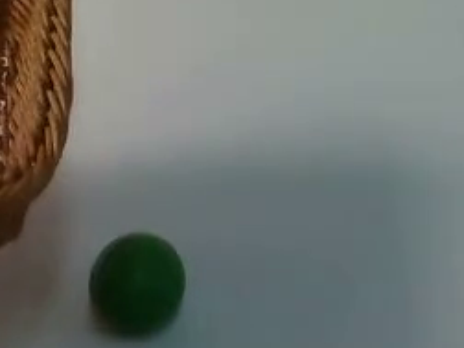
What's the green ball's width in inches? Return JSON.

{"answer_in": 1.7}

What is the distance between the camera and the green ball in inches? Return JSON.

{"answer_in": 19.7}

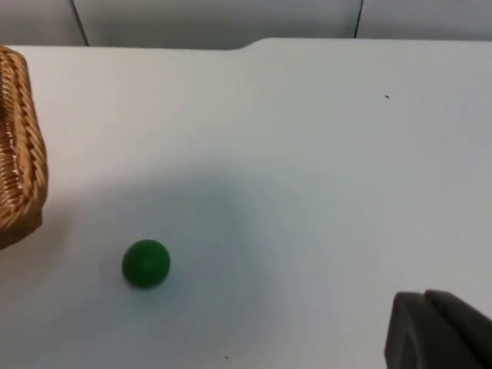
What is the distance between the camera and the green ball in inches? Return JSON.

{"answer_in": 16.6}

